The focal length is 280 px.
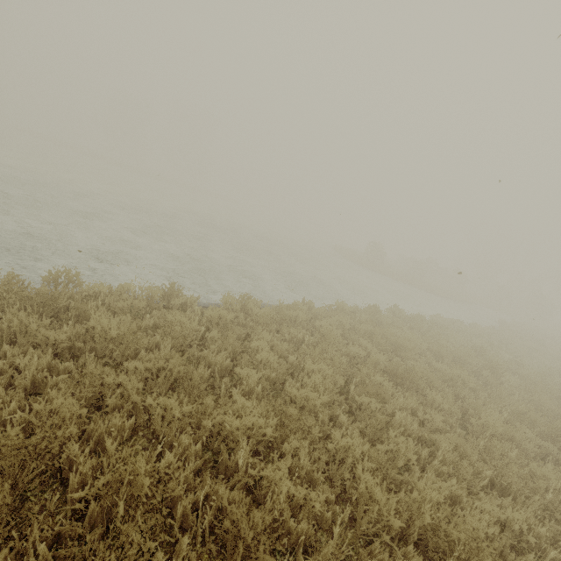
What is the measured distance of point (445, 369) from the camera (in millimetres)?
7711

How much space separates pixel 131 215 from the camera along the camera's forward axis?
51.0ft

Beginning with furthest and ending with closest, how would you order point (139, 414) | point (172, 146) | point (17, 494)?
1. point (172, 146)
2. point (139, 414)
3. point (17, 494)

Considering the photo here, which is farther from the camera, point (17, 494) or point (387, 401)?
point (387, 401)

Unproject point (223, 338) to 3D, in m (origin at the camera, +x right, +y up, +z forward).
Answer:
(-1.07, -1.09, 5.23)

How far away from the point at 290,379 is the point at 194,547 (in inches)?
112

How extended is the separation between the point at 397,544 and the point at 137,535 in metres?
2.86

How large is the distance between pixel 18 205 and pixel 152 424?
38.6ft

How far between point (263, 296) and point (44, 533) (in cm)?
803

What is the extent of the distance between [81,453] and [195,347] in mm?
2743

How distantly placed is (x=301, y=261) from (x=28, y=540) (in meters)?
18.4

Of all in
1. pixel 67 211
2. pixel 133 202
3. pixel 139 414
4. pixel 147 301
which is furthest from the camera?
pixel 133 202

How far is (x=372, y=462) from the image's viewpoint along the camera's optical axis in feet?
11.8

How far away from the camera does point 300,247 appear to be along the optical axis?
88.9ft

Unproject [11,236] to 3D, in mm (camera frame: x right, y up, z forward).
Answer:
(-7517, 1238, 7848)

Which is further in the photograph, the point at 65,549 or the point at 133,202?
the point at 133,202

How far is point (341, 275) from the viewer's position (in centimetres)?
2031

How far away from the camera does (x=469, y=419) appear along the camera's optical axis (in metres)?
5.70

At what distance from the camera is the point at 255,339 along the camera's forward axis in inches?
250

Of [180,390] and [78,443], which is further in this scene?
[180,390]

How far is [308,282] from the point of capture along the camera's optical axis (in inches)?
576

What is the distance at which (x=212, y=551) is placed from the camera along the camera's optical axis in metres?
2.58
